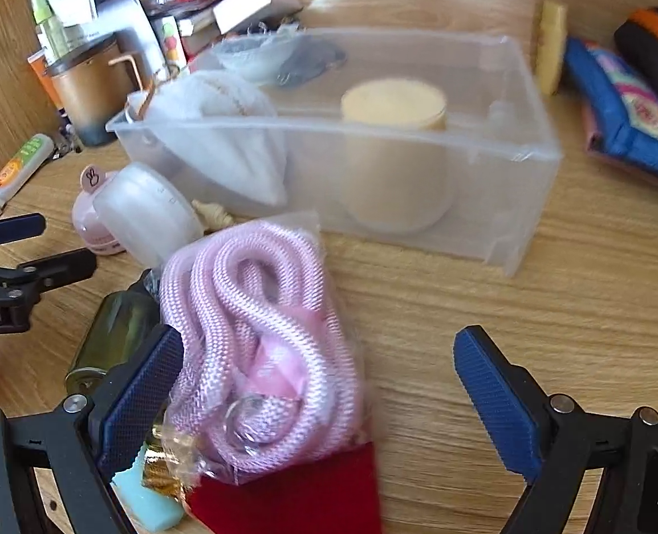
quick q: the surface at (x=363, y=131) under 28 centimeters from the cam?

Yes.

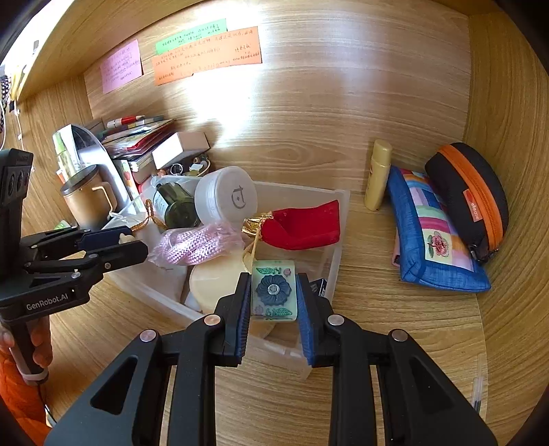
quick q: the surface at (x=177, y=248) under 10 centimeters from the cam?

No.

